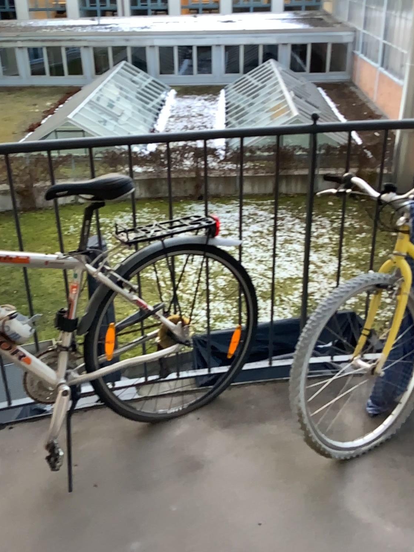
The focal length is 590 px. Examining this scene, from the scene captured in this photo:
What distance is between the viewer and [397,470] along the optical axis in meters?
1.97

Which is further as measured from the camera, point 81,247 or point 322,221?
point 322,221

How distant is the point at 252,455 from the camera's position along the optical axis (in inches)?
79.9

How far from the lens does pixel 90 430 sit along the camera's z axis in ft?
7.05

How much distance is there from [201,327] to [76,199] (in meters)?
0.69

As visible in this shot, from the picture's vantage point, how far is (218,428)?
2.15 meters

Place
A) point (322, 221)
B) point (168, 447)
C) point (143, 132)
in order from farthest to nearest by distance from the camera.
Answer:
1. point (322, 221)
2. point (168, 447)
3. point (143, 132)

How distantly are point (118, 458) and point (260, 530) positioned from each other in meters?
0.54

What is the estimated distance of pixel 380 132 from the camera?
2.03 m

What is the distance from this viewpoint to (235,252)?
6.97 feet

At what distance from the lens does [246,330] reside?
2267 mm

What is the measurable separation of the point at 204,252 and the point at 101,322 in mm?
426

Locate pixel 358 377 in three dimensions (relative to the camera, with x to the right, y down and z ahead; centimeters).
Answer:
(53, 35, 207)

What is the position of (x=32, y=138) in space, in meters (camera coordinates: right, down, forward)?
(-0.55, -0.43, 1.83)

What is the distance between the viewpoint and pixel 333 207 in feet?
7.38

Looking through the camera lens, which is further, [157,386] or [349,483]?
[157,386]

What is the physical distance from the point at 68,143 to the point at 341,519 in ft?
4.66

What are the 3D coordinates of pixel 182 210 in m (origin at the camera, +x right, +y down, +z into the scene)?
(-0.09, -0.23, 2.07)

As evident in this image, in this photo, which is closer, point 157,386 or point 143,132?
point 143,132

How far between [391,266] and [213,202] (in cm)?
66

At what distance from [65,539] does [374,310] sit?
3.97ft

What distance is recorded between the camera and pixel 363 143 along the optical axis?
2.06 meters

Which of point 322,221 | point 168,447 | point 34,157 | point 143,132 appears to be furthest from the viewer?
point 322,221
